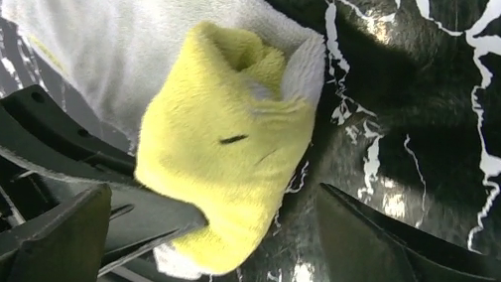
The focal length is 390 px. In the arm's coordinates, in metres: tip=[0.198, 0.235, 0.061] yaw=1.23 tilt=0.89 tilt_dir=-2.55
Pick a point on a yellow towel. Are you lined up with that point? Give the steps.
Yellow towel: at (224, 136)
Going straight down, the gripper lands at: (229, 185)
Error right in the picture ≈ 0.003 m
Error up in the picture ≈ 0.022 m
Picture right, in the arm's axes = (cos(yaw), sin(yaw)) = (cos(1.23), sin(1.23)) = (0.334, 0.942)
Picture up, in the arm's axes = (-sin(yaw), cos(yaw)) = (-0.942, 0.334)
Move = error right * picture right + error up * picture up = 0.003 * (0.334, 0.942) + 0.022 * (-0.942, 0.334) = (-0.020, 0.010) m
New position = tip + move = (0.198, 0.235) + (-0.020, 0.010) = (0.178, 0.245) m
Distance to move = sqrt((-0.020)^2 + 0.010^2) = 0.022 m
Lined up (within 0.02 m)? 0.022 >= 0.02, so no
